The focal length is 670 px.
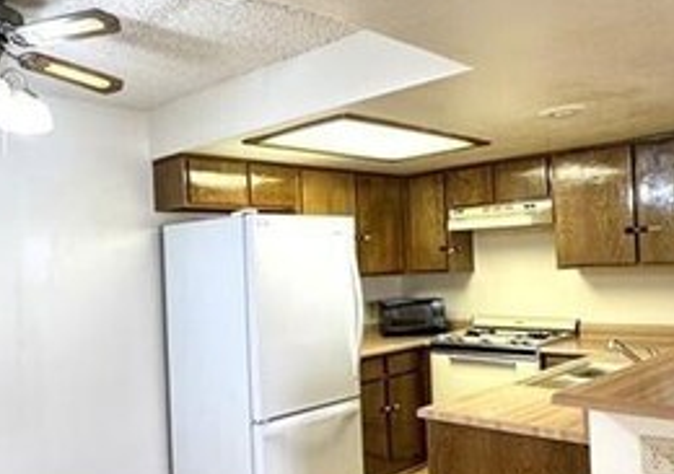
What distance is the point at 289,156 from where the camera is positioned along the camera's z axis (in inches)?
157

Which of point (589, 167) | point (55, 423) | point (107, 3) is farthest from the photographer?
point (589, 167)

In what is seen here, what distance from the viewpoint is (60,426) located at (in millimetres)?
3301

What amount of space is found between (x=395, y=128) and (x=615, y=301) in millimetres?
2170

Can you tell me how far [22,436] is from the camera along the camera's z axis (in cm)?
314

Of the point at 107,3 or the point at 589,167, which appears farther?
the point at 589,167

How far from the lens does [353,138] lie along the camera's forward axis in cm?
350

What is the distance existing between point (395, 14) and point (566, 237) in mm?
2783

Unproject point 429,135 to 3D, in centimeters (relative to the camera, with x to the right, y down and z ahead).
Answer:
(46, -53, 356)

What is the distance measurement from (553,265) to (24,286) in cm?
341

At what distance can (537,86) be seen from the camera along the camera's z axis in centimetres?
269

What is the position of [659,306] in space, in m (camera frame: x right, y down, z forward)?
(1.94, 0.42, 4.36)

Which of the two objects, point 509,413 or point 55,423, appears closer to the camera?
point 509,413

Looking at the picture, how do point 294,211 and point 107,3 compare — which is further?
point 294,211

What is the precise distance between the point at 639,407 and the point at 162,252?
270 centimetres

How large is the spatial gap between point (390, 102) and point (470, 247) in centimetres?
263

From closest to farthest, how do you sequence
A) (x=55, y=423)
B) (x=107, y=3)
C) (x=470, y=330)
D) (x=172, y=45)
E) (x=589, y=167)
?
1. (x=107, y=3)
2. (x=172, y=45)
3. (x=55, y=423)
4. (x=589, y=167)
5. (x=470, y=330)

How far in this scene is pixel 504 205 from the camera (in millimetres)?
4532

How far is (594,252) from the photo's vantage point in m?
4.15

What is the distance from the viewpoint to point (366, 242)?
4.78 m

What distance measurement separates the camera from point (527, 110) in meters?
3.10

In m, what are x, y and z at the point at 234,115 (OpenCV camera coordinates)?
(-0.51, -0.59, 3.16)

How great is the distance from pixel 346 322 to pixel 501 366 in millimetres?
1115
